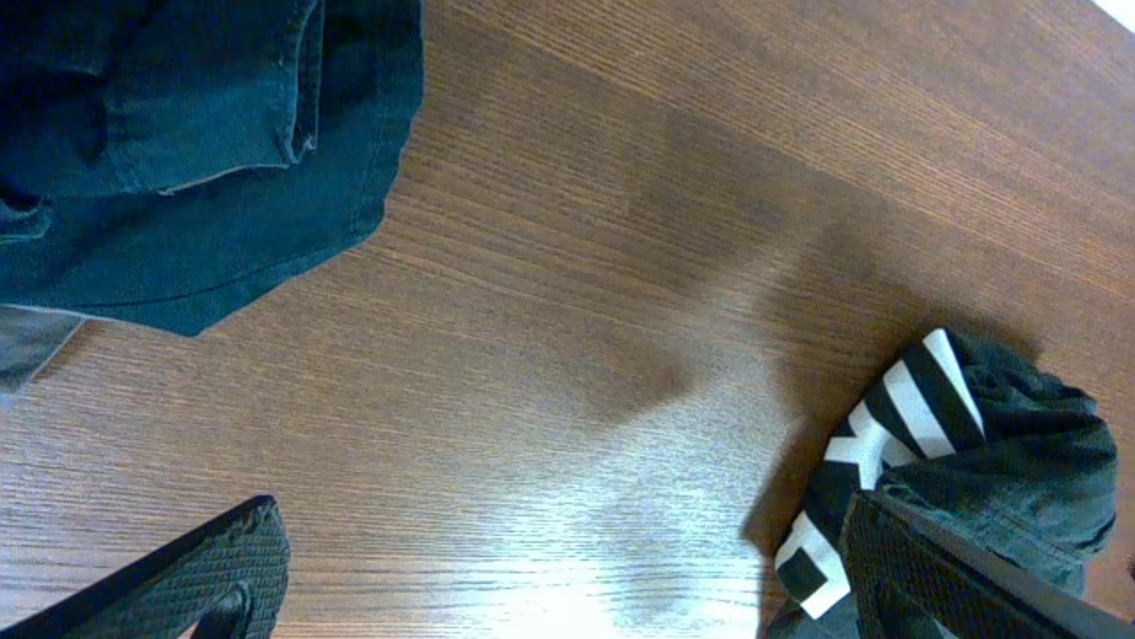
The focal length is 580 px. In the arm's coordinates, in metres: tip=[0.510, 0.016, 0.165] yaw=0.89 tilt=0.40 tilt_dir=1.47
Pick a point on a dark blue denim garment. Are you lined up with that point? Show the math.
Dark blue denim garment: at (132, 210)
Going straight down, the gripper lands at: (437, 308)
Error right in the image ≈ -0.084 m
Error up in the image ≈ 0.047 m
Image right, in the arm's axes = (cos(yaw), sin(yaw)) = (cos(0.89), sin(0.89)) = (0.629, 0.777)
Image up, in the arm's axes = (-sin(yaw), cos(yaw)) = (-0.777, 0.629)
Move = error right · image right + error up · image up = -0.084 · (0.629, 0.777) + 0.047 · (-0.777, 0.629) = (-0.089, -0.036) m
New position = tip + move = (0.510, 0.016) + (-0.089, -0.036) = (0.421, -0.020) m
Distance to move = √((-0.089)² + (-0.036)²) = 0.096 m
Lined up (within 0.02 m)? 0.096 ≥ 0.02, so no
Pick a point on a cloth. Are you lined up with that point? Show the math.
Cloth: at (979, 441)
Going straight down, the gripper lands at: (437, 308)
Error right in the image ≈ 0.268 m
Error up in the image ≈ -0.076 m
Image right, in the arm's axes = (cos(yaw), sin(yaw)) = (cos(0.89), sin(0.89)) = (0.629, 0.777)
Image up, in the arm's axes = (-sin(yaw), cos(yaw)) = (-0.777, 0.629)
Move = error right · image right + error up · image up = 0.268 · (0.629, 0.777) + (-0.076) · (-0.777, 0.629) = (0.228, 0.160) m
New position = tip + move = (0.510, 0.016) + (0.228, 0.160) = (0.738, 0.176) m
Distance to move = √(0.228² + 0.160²) = 0.279 m
Lined up (within 0.02 m)? 0.279 ≥ 0.02, so no
